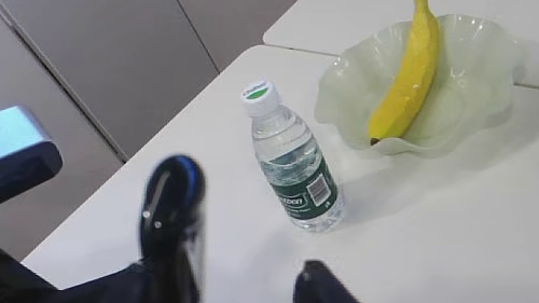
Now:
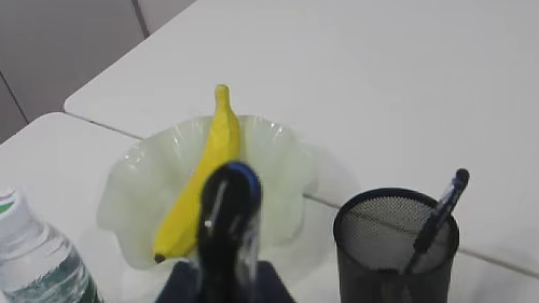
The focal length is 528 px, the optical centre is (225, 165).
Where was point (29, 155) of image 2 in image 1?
[243, 82]
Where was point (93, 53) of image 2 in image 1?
out of view
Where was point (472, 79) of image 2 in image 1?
out of view
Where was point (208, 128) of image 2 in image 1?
[407, 33]
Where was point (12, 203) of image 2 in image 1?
[266, 89]
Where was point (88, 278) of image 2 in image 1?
[321, 156]
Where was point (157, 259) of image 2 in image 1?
[373, 142]
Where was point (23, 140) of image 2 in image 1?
[235, 71]
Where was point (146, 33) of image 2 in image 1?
out of view
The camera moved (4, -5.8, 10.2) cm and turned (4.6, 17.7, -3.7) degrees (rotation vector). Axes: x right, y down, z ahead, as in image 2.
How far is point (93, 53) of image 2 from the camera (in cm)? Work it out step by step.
In image 1: out of view, so can't triangulate
Depth: about 149.9 cm
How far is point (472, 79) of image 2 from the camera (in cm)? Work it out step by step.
In image 1: out of view, so can't triangulate
Depth: about 65.4 cm
